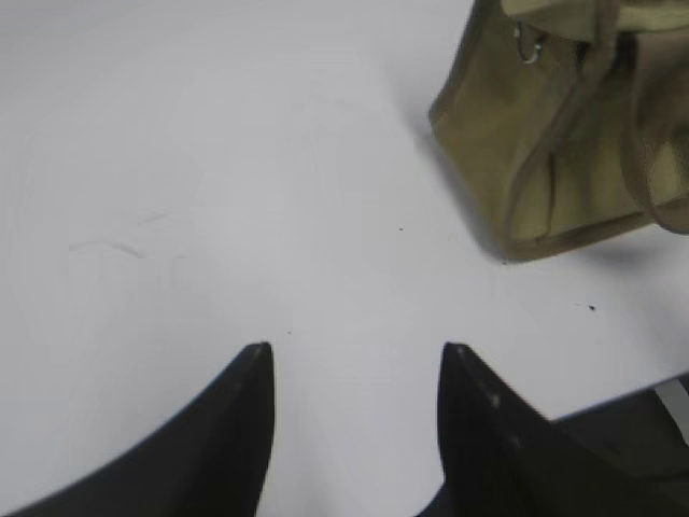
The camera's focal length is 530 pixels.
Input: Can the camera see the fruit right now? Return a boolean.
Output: False
Input: For this image, determine the depth of point (26, 228). (in millimetres)
Output: 422
Input: At which pixel can you see the bag, and how far away, in millimetres?
Output: (560, 141), 330 millimeters
